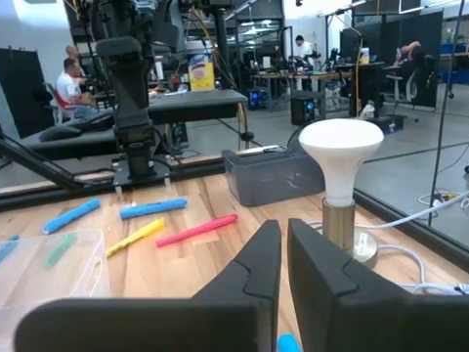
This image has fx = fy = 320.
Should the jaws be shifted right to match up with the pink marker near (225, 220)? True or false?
False.
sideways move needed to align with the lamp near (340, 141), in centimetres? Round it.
Right by 8 cm.
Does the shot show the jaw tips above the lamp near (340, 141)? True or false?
False.
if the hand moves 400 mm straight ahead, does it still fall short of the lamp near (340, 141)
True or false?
False.
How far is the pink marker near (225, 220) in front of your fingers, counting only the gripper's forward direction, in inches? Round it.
Around 15 in.
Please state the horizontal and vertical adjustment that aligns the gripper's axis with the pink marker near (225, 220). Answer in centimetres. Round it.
Left by 6 cm, down by 19 cm.
